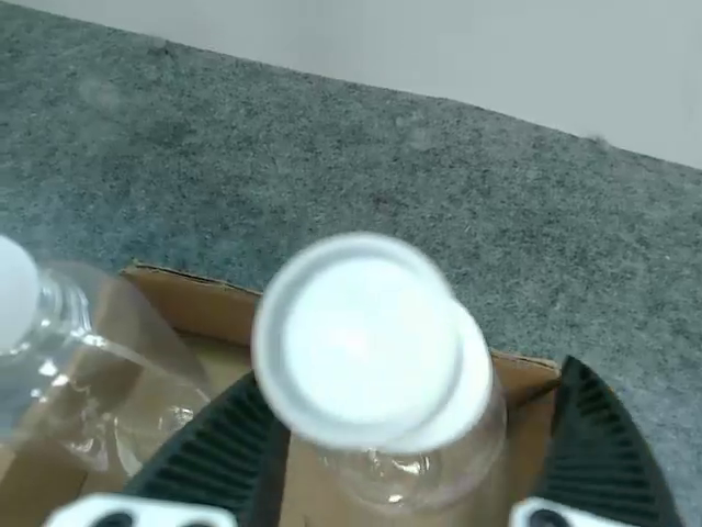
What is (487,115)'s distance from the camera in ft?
0.83

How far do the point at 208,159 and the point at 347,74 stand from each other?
0.283ft

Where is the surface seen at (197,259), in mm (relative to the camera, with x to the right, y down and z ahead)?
(-71, -2, 210)

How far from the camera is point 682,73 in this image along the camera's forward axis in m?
0.21

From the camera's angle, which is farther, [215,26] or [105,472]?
[215,26]

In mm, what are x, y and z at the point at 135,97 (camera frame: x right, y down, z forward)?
(-117, -85, 254)

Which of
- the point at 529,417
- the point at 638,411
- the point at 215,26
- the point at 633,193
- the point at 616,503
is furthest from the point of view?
the point at 215,26

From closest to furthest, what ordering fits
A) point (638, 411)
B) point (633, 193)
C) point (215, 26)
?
point (638, 411) < point (633, 193) < point (215, 26)

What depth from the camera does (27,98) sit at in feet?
0.83

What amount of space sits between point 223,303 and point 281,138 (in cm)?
10.8

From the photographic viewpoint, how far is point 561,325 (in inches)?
7.92

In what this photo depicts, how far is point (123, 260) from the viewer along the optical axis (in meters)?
0.21

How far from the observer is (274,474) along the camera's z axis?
0.303ft

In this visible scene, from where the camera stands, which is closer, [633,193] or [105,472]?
[105,472]

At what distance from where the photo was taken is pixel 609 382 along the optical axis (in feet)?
0.63

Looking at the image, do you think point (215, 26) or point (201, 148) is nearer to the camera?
point (201, 148)

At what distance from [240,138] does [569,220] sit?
16.1cm

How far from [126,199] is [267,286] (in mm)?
79

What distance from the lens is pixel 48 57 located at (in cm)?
26.6

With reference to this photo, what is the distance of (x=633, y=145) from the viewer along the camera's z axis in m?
0.25

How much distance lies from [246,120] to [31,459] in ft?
0.56

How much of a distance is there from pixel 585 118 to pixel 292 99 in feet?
0.48

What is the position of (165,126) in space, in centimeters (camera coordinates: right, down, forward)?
(-9.8, -6.8, 24.5)
